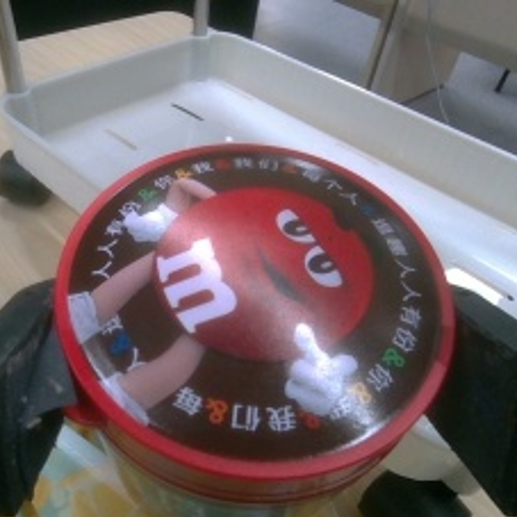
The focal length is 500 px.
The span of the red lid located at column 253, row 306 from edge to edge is 6.3 cm.
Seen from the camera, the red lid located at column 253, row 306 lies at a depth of 7.9 cm.
